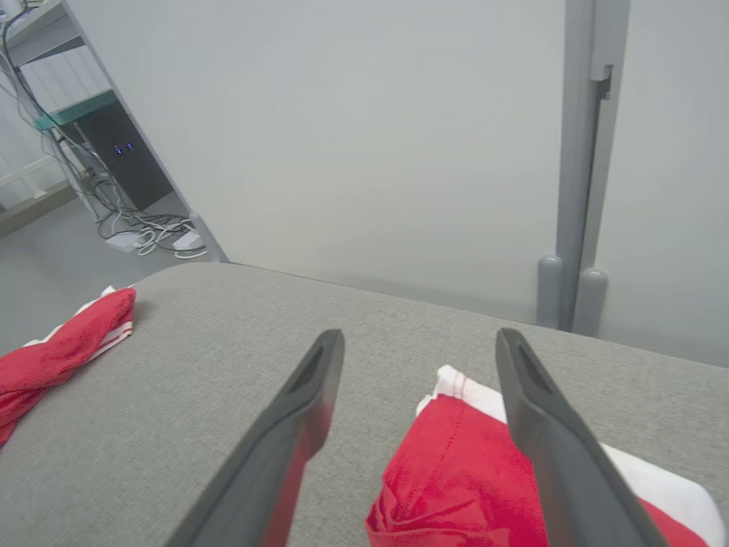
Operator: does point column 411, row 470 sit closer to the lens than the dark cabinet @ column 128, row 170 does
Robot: Yes
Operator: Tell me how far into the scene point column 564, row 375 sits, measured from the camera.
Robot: Roughly 26.7 centimetres
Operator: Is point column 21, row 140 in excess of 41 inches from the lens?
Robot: Yes
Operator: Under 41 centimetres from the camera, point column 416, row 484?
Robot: Yes
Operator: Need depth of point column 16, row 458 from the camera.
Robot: Roughly 35.6 centimetres
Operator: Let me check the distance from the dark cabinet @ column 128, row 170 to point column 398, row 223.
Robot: Roughly 160.3 centimetres
